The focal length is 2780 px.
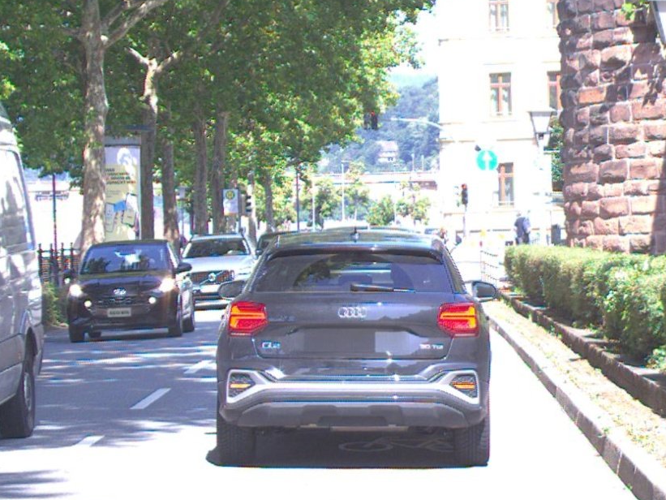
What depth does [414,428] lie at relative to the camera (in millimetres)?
17291

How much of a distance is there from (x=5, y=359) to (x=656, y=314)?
7444 mm

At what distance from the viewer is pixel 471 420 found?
17.1m

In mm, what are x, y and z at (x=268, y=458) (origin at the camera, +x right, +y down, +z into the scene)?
(-411, 1307, 17569)

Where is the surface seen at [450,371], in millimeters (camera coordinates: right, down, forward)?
(725, 742, 17148)

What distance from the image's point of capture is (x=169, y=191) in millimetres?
78740

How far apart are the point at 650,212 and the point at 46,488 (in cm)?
4788

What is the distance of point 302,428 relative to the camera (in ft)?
58.7

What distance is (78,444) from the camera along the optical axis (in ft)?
65.9

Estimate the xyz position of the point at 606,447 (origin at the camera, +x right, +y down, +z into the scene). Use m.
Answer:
(1.93, 1.38, 19.53)

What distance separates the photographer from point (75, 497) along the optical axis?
15.9 meters

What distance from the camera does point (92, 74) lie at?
208ft

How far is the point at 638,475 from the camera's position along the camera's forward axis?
17334mm

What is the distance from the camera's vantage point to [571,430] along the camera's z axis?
818 inches
